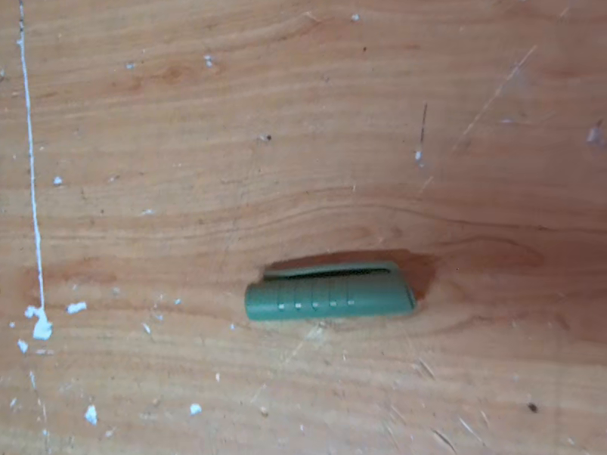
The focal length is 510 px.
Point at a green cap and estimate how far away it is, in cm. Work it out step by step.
Location: (326, 302)
Edges: (244, 299), (411, 291)
Size in the image = √((411 − 244)² + (299 − 291)²) = 167 px
True size ≈ 5.8 cm
Depth = focal length × true size ÷ size in the image = 510 × 5.8 ÷ 167 = 17.7 cm
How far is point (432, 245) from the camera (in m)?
0.169
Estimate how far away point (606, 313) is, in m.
0.152
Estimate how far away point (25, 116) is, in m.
0.231
